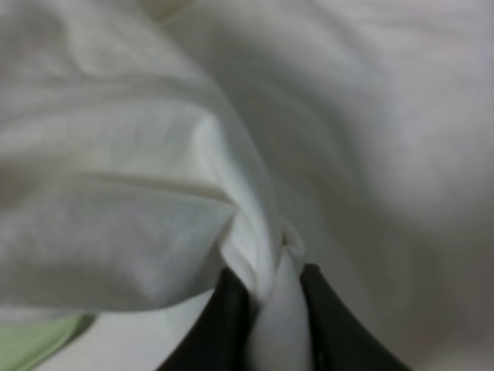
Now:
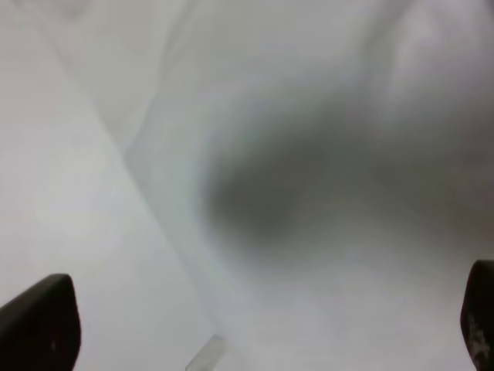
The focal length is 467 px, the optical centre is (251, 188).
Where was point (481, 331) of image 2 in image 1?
on the gripper
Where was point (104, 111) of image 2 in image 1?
out of view
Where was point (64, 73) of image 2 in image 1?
out of view
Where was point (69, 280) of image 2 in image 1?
on the gripper
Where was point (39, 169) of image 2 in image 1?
out of view
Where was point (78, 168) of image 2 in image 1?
out of view
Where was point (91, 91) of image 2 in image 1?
out of view
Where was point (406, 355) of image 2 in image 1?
out of view
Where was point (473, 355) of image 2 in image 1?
on the gripper
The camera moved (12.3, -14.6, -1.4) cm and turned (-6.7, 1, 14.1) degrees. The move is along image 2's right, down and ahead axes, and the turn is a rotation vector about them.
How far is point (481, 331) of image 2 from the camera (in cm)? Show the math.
In image 1: it moves with the camera, so can't triangulate
Depth: about 11.5 cm
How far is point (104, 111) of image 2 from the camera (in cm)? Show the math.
In image 1: out of view, so can't triangulate
Depth: about 23.8 cm
